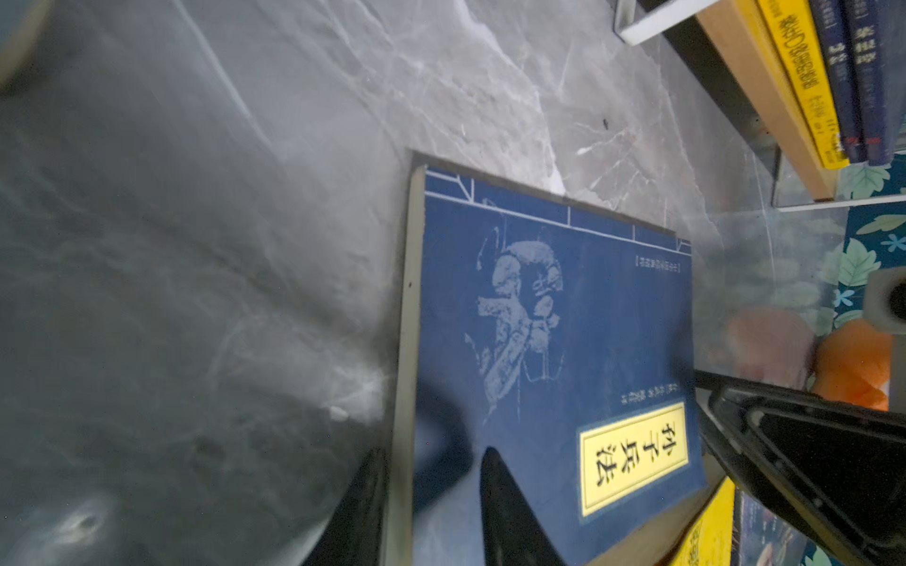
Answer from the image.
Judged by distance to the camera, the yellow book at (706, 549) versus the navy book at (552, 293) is farther.
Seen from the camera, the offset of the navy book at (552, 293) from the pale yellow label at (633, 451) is 0.047 meters left, 0.068 meters up and 0.026 meters back.
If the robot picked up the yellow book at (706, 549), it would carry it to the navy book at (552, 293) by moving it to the left in the frame.
